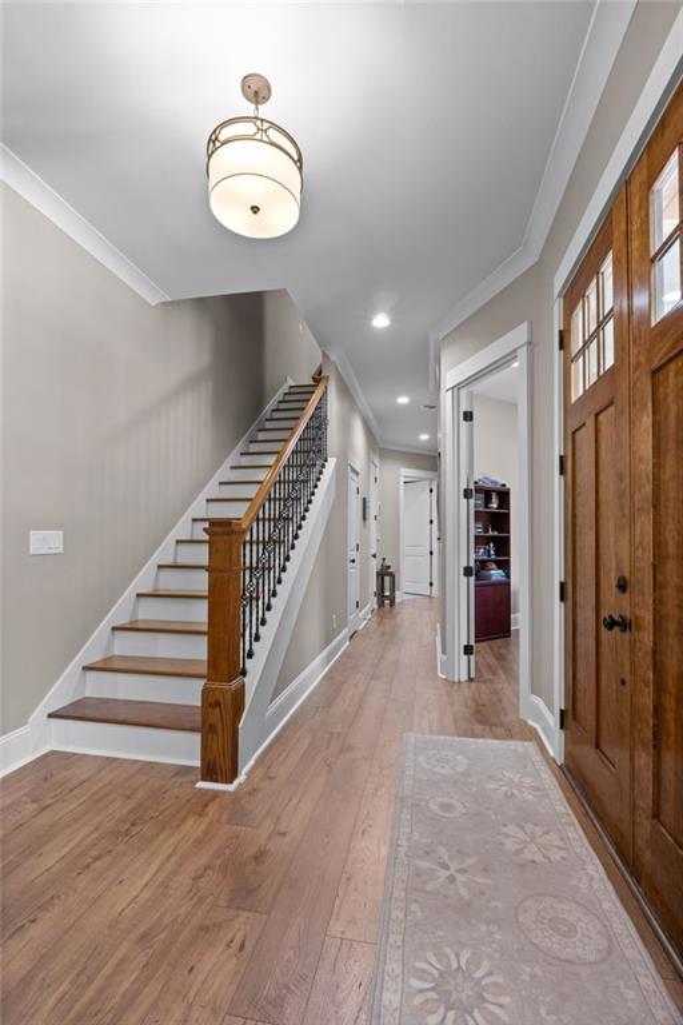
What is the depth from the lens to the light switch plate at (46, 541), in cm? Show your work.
Opposite edges: (28, 542), (64, 542)
Physical size parallel to the image plane ≈ 18.6 cm
Size in pixels = 64 − 28 = 36 px
Focal length ≈ 490 px
Depth = focal length × physical size ÷ size in pixels = 490 × 18.6 ÷ 36 = 253.2 cm
